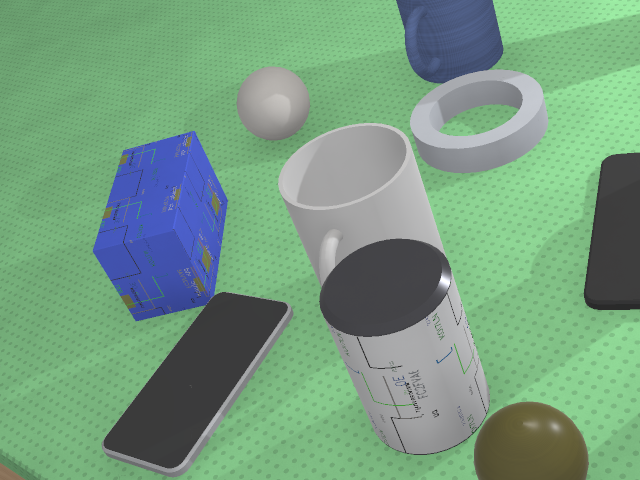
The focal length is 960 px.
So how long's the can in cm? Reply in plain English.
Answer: About 12.6 cm.
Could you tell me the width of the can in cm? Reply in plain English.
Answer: About 7.0 cm across.
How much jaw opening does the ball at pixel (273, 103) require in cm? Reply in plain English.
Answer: I'd estimate 6.3 cm.
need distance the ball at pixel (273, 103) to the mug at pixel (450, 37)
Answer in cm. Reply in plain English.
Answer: Just about 16.2 cm.
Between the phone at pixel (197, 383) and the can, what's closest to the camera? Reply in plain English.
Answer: It looks like the can is nearer.
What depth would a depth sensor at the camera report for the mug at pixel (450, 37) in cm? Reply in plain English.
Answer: Approximately 82.7 cm.
